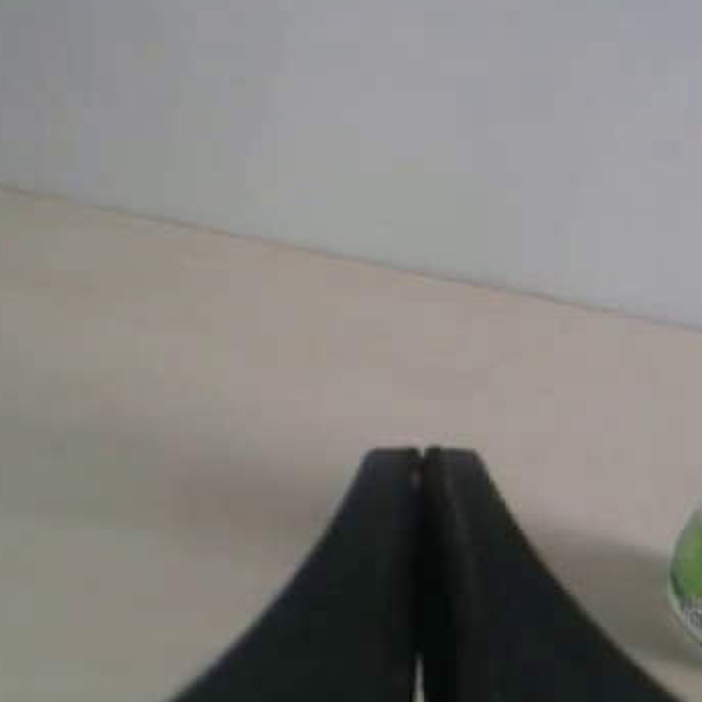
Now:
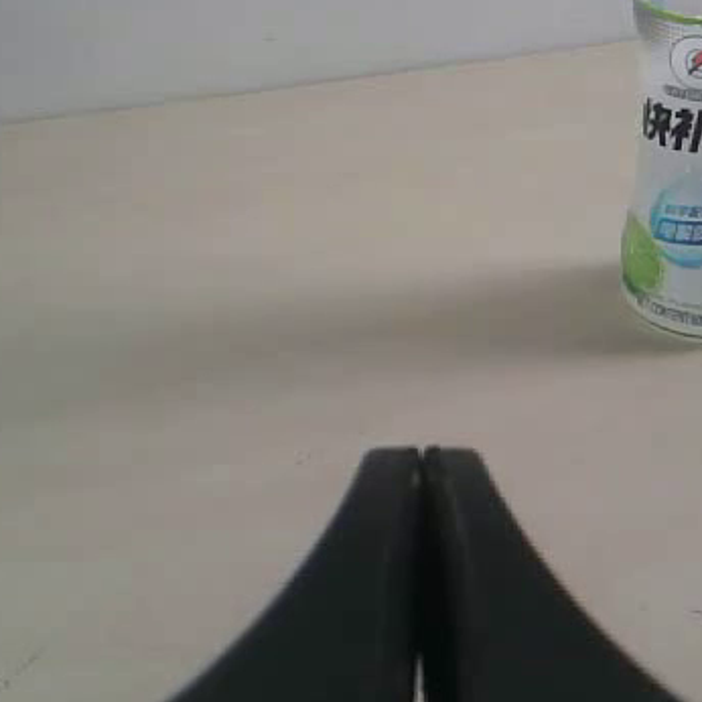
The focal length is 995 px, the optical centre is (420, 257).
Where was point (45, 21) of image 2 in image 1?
[204, 145]
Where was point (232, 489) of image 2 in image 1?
hidden
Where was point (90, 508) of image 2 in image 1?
[110, 628]
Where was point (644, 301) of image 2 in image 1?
[686, 607]
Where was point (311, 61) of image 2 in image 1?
[421, 256]
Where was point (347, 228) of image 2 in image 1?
[416, 428]
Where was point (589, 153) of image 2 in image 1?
[658, 433]
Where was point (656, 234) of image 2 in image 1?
out of view
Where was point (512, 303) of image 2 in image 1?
[555, 560]
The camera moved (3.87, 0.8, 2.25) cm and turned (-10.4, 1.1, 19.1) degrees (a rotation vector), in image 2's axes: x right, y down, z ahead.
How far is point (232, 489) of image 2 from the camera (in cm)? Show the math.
In image 1: hidden, so can't triangulate
Depth ~ 36.5 cm
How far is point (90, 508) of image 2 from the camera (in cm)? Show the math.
In image 1: (110, 628)
Lens distortion: small
With the camera's turn undone = (110, 628) rotated by (10.4, -1.1, -19.1) degrees = (210, 516)
Parallax in x = 210 - 90 = 120 px
Pixels from centre = 210 - 420 = -210 px
Depth = (focal length * move right - pixels from centre * move ahead) / parallax = (995 * 3.87 - (-210) * 2.25) / 120 = (3850.65 - (-472.5)) / 120 = 4323.15 / 120 = 36.0 cm
